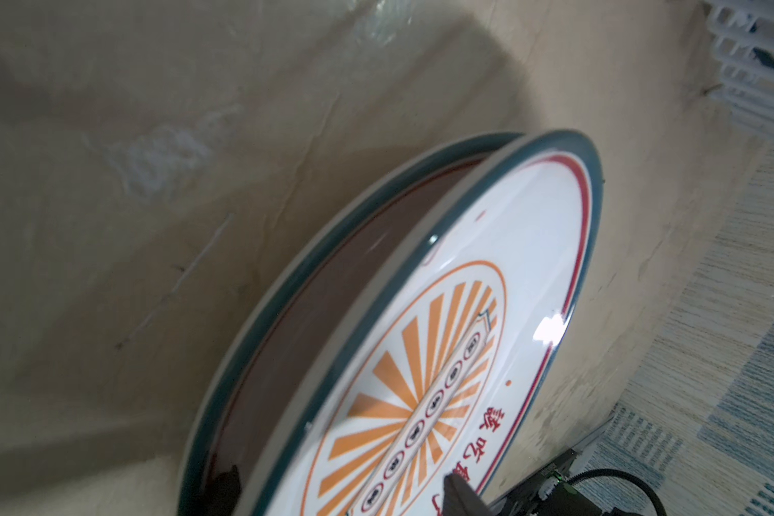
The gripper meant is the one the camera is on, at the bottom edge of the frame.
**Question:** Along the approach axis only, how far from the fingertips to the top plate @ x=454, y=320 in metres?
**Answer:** Roughly 0.050 m.

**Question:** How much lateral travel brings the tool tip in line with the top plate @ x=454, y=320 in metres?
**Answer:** Right 0.041 m.

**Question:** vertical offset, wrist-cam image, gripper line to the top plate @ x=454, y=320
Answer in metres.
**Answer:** Up 0.023 m.

